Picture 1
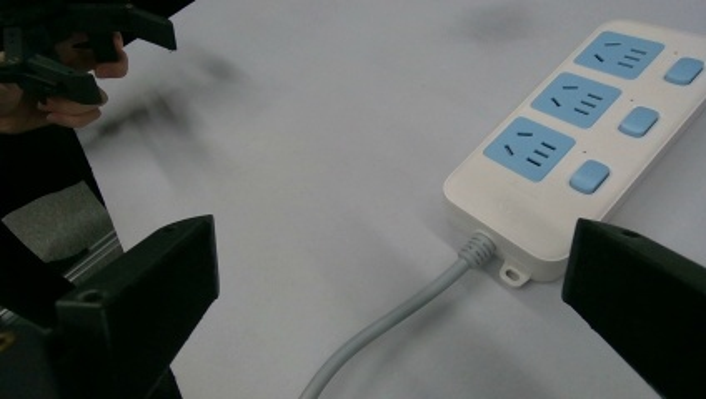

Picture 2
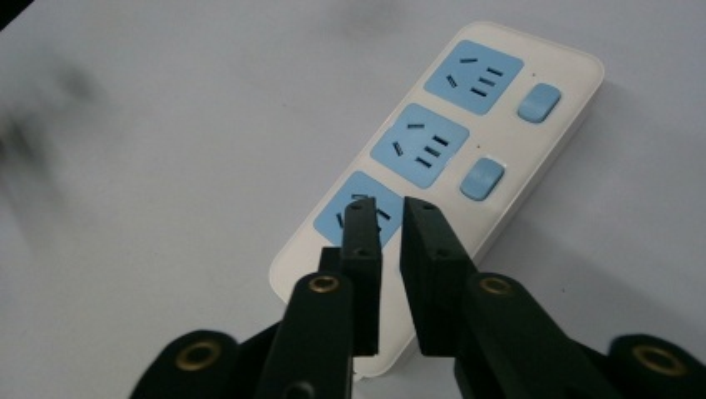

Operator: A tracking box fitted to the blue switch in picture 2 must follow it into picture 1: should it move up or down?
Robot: down
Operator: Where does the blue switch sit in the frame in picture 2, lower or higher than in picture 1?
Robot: higher
